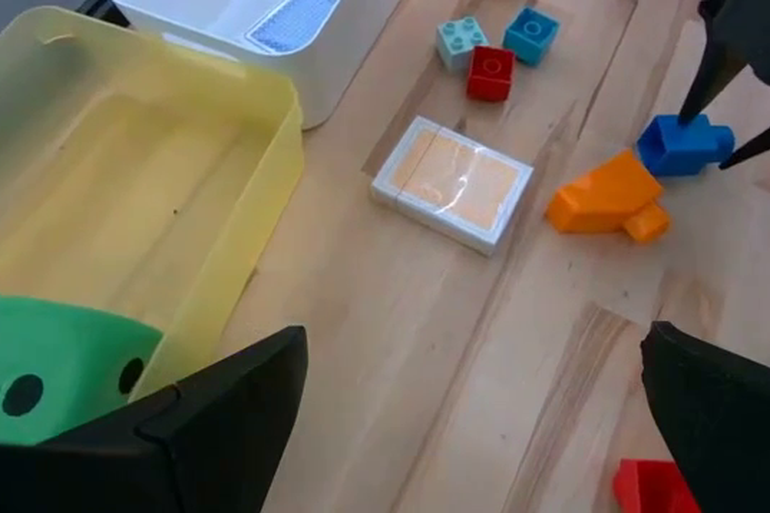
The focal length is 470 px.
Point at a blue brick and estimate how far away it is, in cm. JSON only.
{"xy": [684, 144], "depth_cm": 31.3}
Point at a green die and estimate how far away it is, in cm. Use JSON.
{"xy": [39, 357], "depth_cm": 19.4}
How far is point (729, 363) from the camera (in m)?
0.082
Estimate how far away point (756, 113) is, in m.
0.366
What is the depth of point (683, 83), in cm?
37.4
